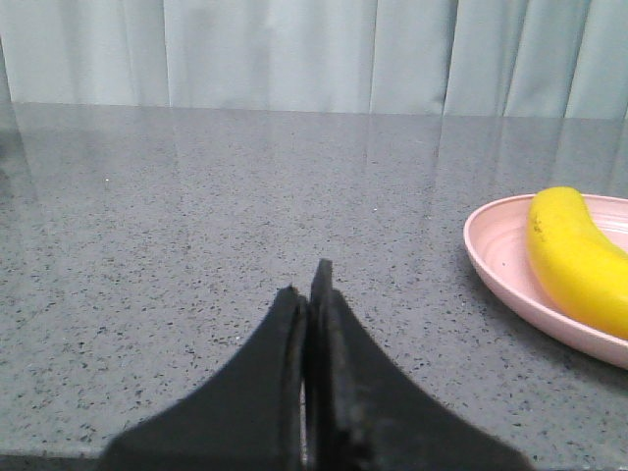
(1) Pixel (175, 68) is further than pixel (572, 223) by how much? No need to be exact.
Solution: 0.48 meters
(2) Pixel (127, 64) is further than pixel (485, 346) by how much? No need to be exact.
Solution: 0.52 meters
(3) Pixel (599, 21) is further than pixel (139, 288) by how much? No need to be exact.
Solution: 0.42 meters
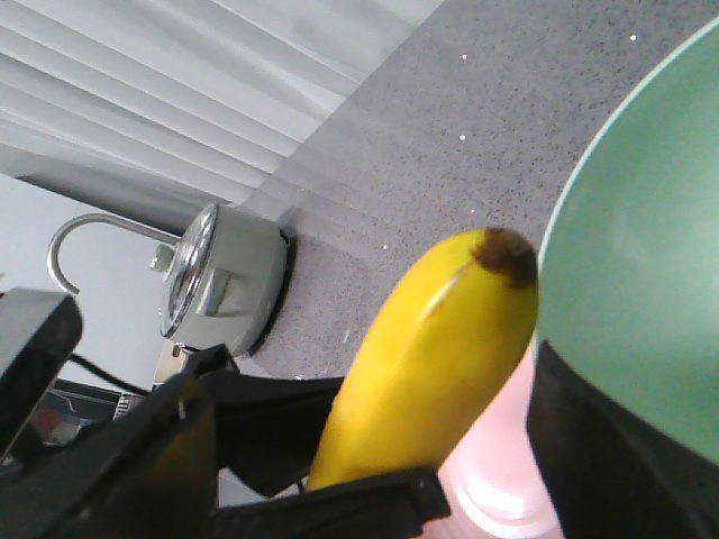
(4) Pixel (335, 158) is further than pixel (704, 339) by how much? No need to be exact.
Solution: 0.67 meters
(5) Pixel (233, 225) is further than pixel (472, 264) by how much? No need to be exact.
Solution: 0.78 meters
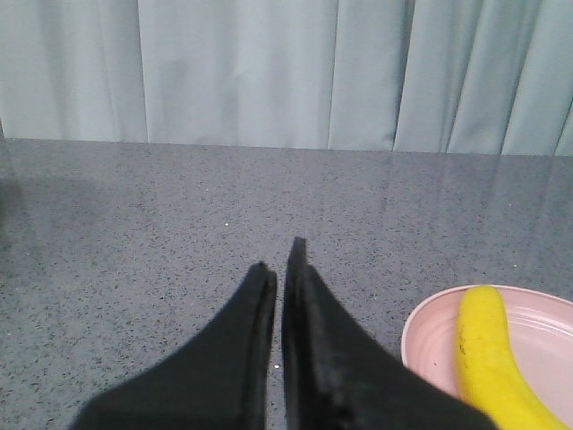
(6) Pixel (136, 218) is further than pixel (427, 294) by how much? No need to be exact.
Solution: 0.12 meters
